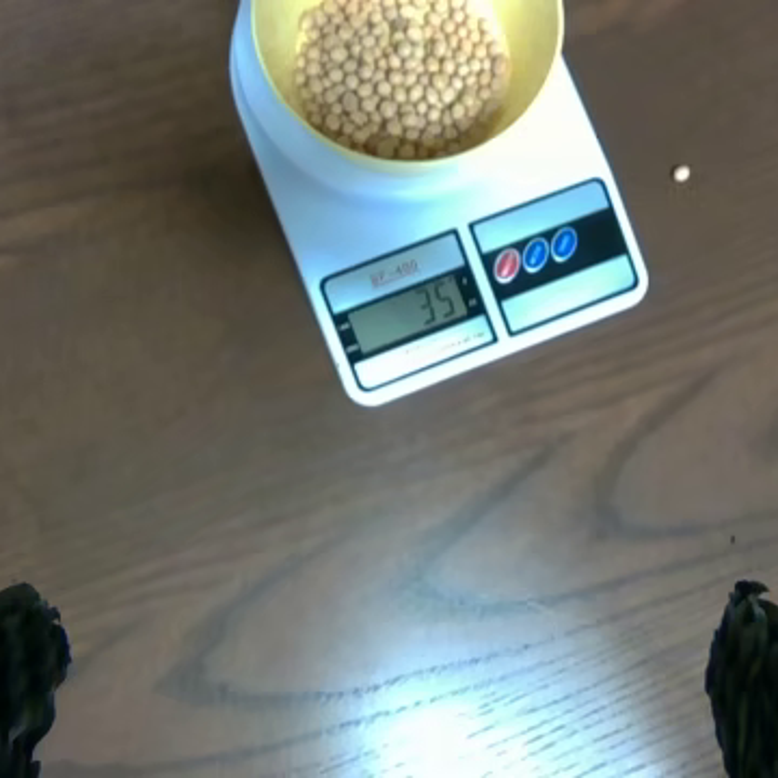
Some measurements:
Depth aside, aligning with the pale yellow bowl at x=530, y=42 needs a move of 2.2 inches to the right and 2.9 inches up.
Measured from the fingertips, the white scale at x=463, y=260 is 9.7 inches away.
